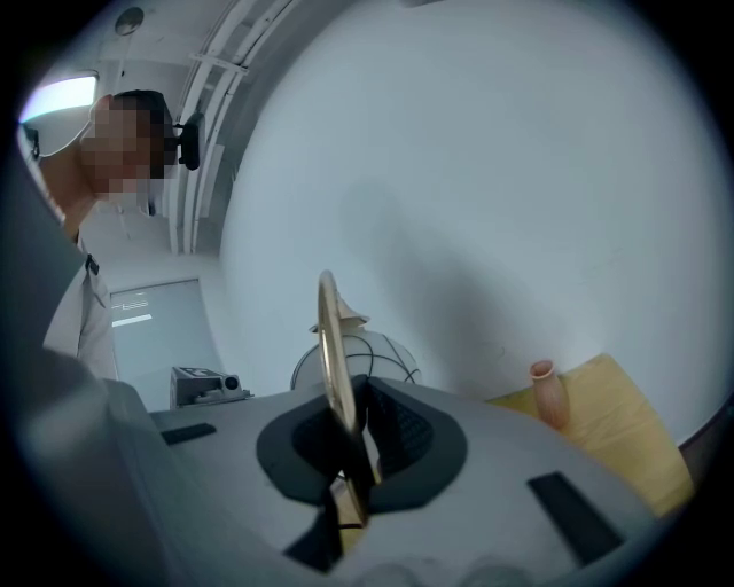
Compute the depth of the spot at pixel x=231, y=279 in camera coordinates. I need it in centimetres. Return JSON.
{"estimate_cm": 148}
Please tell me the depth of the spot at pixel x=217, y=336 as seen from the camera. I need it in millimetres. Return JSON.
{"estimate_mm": 1471}
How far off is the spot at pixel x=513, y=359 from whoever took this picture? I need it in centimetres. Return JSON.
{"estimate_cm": 30}
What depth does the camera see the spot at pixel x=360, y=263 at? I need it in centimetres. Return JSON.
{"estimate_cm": 51}
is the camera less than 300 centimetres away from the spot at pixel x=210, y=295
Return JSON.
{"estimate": true}
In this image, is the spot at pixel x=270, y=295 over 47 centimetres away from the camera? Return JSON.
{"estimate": true}
